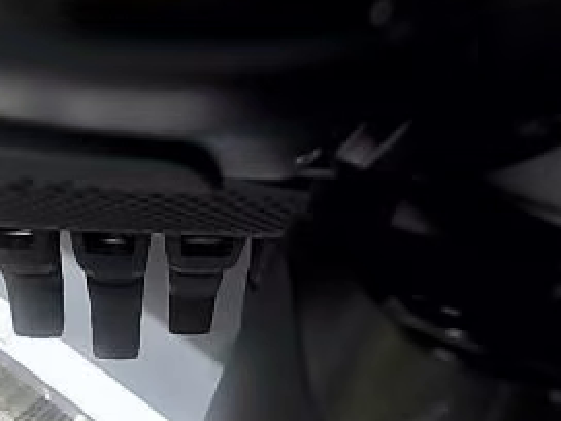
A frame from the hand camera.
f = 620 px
* **farther item, the spot at pixel x=141, y=219 vs the spot at pixel x=124, y=261:** The spot at pixel x=124, y=261
* **the spot at pixel x=320, y=384/the spot at pixel x=110, y=228 closer to camera:** The spot at pixel x=320, y=384
* **the spot at pixel x=405, y=378 camera range:** 6 centimetres
* **sensor-to-spot at pixel x=5, y=192 distance:** 7 centimetres
* **the spot at pixel x=110, y=228 ↔ the spot at pixel x=405, y=378 distance:** 5 centimetres
* **the spot at pixel x=277, y=269 observed depth:** 7 centimetres
* **distance the spot at pixel x=320, y=384 to the spot at pixel x=5, y=192:** 4 centimetres
